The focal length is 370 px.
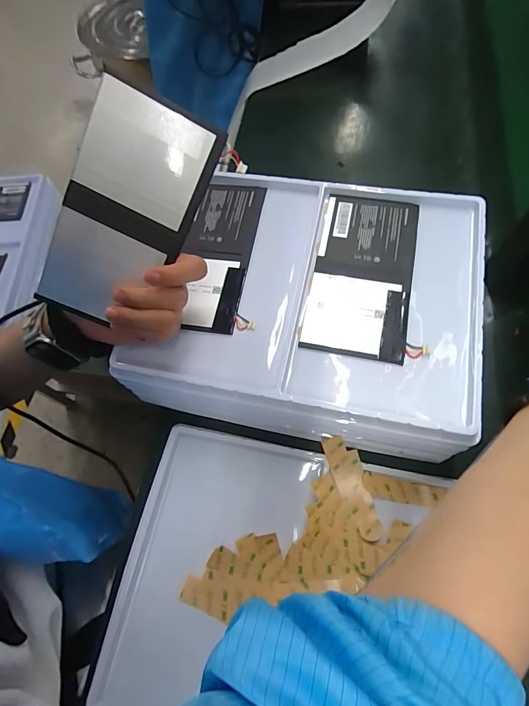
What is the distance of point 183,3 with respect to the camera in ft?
2.248

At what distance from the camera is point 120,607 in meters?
0.339

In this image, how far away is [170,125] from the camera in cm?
26.8

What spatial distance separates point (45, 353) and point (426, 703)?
36.5 cm

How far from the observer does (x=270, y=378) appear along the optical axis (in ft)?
1.062

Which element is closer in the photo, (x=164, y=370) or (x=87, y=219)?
(x=87, y=219)

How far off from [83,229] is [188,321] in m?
0.114

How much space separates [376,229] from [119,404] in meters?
0.882

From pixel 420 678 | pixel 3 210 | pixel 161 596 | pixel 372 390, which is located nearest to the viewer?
pixel 420 678

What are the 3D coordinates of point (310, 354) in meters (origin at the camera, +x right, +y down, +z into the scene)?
(0.041, 0.001, 0.334)

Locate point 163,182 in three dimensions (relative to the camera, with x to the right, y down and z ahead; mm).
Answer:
(-76, -128, 281)

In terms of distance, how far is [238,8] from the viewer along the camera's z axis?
69.6 cm

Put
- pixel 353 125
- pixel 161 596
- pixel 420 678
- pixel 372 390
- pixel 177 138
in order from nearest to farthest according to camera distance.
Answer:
pixel 420 678, pixel 177 138, pixel 372 390, pixel 161 596, pixel 353 125

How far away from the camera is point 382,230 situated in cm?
37.3

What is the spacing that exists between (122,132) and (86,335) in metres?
0.169

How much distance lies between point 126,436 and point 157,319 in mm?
873

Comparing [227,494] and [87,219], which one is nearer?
[87,219]

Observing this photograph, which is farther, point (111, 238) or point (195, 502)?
point (195, 502)

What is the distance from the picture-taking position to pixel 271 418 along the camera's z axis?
0.360 m

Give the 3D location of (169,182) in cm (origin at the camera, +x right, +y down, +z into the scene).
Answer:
(-7.1, -12.8, 28.2)

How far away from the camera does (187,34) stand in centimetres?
75.0

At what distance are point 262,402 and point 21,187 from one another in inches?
28.44

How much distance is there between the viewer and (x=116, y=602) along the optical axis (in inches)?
13.39
